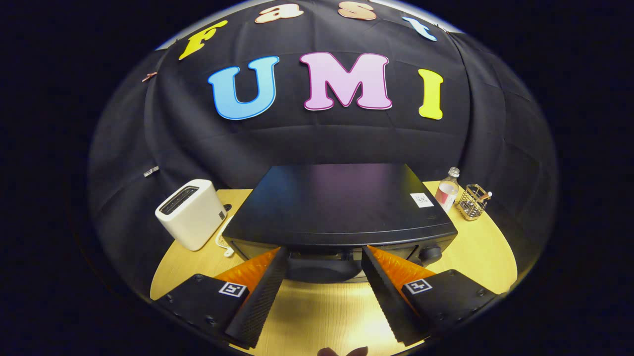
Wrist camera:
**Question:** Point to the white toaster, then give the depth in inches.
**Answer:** x=190, y=213, 13 inches

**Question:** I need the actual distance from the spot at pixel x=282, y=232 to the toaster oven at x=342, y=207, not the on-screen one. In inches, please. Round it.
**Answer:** 4 inches.

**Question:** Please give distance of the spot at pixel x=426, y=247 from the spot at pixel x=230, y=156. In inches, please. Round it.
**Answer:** 32 inches.

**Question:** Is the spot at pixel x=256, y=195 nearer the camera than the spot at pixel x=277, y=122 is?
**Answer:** Yes.

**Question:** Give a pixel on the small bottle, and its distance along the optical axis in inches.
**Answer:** x=448, y=192, 13 inches

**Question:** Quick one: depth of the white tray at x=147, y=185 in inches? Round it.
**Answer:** Not visible.

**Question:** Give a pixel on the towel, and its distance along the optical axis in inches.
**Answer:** Towel not visible.

